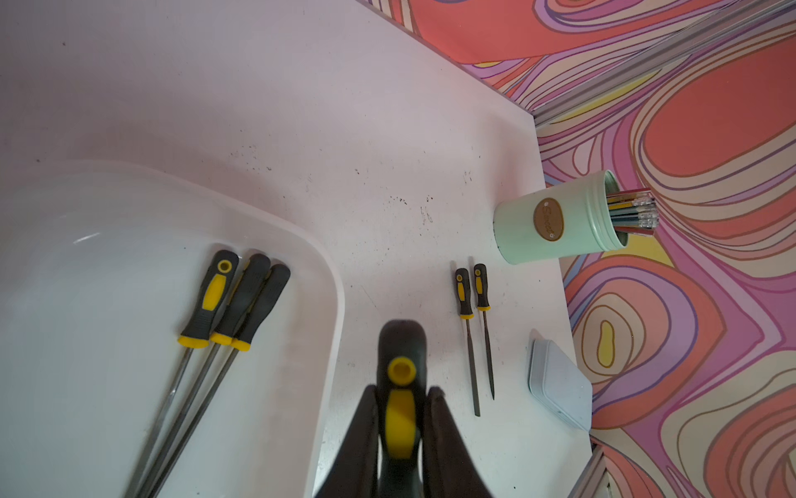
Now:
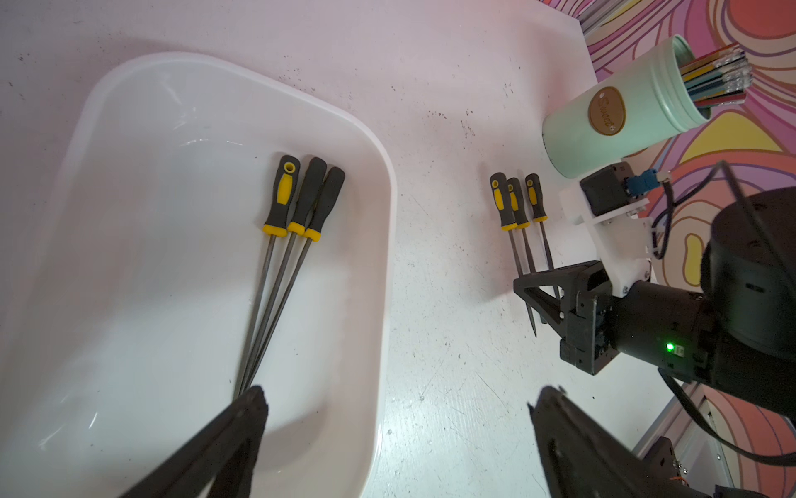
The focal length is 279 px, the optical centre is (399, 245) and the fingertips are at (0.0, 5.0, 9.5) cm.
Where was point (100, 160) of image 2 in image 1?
out of view
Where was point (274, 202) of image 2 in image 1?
[198, 308]
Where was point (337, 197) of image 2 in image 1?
[277, 300]
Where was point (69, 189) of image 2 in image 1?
out of view
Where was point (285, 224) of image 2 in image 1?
[208, 334]
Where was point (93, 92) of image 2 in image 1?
out of view
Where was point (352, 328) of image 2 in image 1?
[273, 454]
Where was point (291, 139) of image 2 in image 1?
[231, 234]
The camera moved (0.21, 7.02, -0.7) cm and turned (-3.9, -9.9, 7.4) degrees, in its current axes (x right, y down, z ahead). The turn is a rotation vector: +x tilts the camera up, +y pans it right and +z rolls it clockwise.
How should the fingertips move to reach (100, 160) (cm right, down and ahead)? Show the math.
Match in image 1: out of view, so can't triangulate
Depth by eye: about 13.8 cm
Right of the camera: about -14.9 cm
Down from the camera: about -3.9 cm
From the fingertips = (right, down, depth) - fingertips = (-14.9, -3.9, 13.8) - (0.0, 5.0, 9.5) = (-14.9, -8.9, 4.3) cm
Between the fingers? no
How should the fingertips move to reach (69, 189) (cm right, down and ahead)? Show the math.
Match in image 1: out of view, so can't triangulate
Depth by eye: about 12.0 cm
Right of the camera: about -14.3 cm
Down from the camera: about -2.3 cm
From the fingertips = (right, down, depth) - fingertips = (-14.3, -2.3, 12.0) - (0.0, 5.0, 9.5) = (-14.3, -7.3, 2.5) cm
Between the fingers? no
